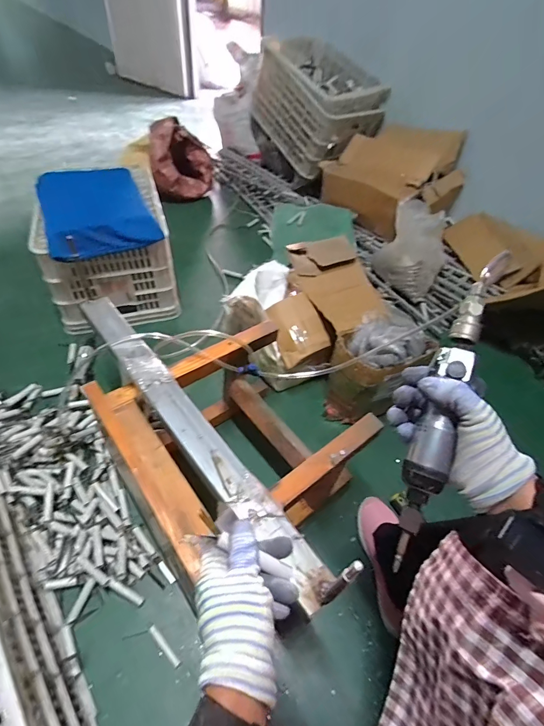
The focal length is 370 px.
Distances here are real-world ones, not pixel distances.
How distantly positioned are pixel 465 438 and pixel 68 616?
2.402 ft

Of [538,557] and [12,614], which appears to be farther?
[12,614]

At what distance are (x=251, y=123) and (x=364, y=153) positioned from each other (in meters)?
0.692

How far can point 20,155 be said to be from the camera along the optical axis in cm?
202.3

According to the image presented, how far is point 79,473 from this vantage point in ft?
2.708

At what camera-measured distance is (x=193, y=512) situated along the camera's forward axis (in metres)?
0.550

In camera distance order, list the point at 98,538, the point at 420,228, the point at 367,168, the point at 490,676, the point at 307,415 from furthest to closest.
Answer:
the point at 367,168 → the point at 420,228 → the point at 307,415 → the point at 98,538 → the point at 490,676

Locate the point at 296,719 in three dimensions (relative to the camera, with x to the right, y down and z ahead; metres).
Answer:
(0.040, 0.583, 0.613)

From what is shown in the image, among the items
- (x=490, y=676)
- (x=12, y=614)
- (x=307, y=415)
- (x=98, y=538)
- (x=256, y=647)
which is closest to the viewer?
(x=256, y=647)

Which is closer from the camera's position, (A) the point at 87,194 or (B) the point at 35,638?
(B) the point at 35,638

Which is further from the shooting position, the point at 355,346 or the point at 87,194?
the point at 87,194

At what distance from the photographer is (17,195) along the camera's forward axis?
168.5cm

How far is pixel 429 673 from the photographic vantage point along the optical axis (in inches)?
17.71

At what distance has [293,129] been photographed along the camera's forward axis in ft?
5.364

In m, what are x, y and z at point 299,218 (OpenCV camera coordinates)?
(0.110, -0.579, 1.505)

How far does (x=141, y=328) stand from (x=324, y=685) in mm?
976

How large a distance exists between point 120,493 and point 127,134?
2353 millimetres

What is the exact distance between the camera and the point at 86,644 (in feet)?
2.098

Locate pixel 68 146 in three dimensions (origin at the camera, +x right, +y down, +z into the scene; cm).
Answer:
(-117.4, -124.6, 215.6)

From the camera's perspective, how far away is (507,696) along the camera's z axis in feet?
1.074

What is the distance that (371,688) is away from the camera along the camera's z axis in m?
0.645

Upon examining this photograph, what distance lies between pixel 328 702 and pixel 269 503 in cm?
39.8

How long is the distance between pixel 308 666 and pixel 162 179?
173.3 centimetres
